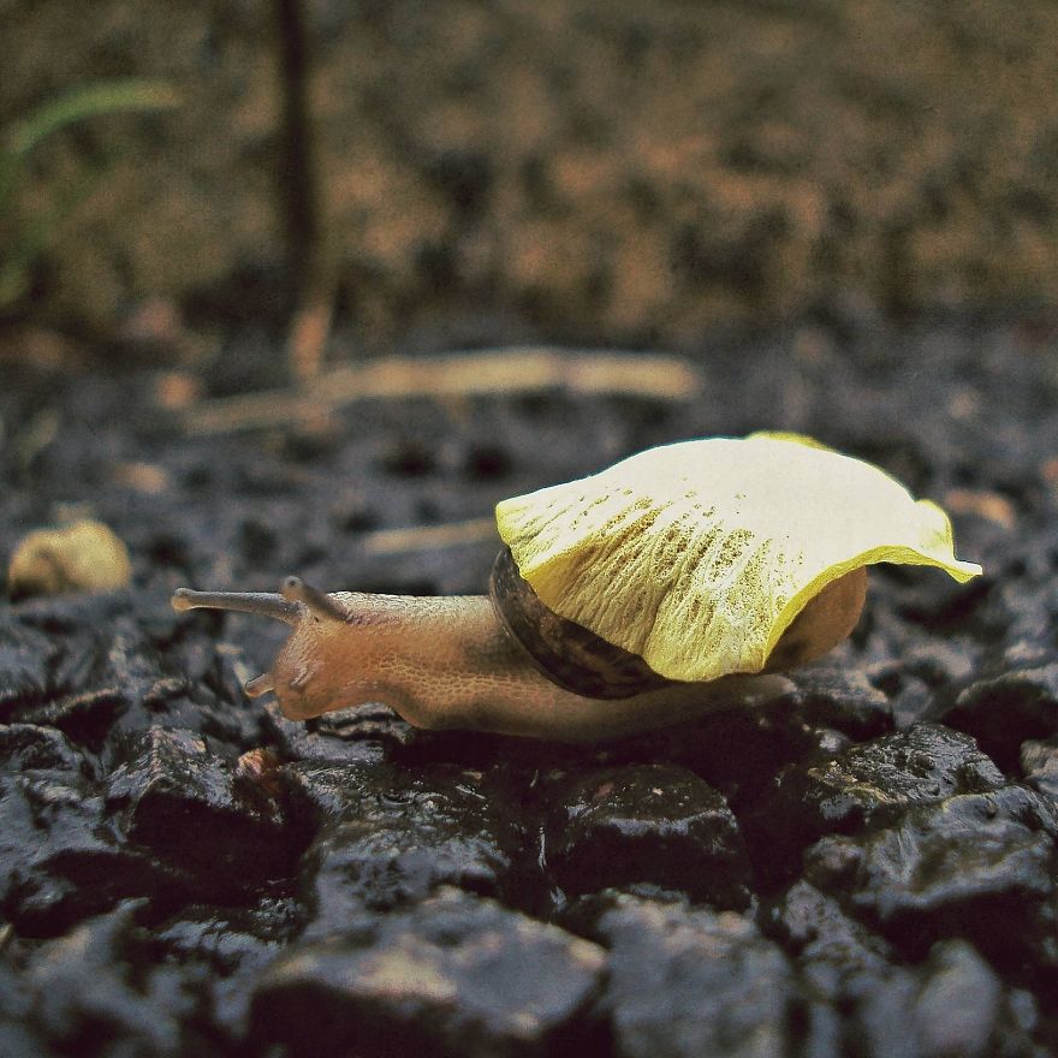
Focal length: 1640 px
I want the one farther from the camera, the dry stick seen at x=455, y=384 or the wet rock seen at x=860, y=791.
dry stick
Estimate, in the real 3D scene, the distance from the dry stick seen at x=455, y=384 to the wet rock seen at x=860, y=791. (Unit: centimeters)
9.1
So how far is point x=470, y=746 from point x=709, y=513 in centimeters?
2.1
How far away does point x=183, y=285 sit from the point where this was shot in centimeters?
18.4
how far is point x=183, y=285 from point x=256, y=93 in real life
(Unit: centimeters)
2.3
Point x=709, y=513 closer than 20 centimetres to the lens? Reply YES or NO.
YES.
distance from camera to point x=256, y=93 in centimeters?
18.1
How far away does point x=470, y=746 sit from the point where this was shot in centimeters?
10.0
